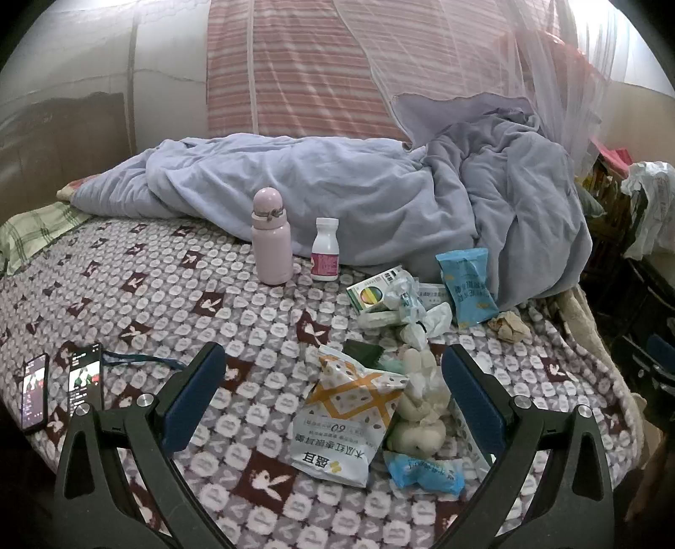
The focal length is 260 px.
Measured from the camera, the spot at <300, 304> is 0.40m away.
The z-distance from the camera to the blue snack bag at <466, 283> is 0.35m.
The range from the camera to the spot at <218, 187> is 0.55m.
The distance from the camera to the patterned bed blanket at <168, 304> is 0.38m.
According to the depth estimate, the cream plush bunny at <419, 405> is 0.21m from the camera.
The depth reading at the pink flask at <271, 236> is 0.40m.
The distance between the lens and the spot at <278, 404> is 0.26m.
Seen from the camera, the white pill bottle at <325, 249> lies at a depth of 0.44m.
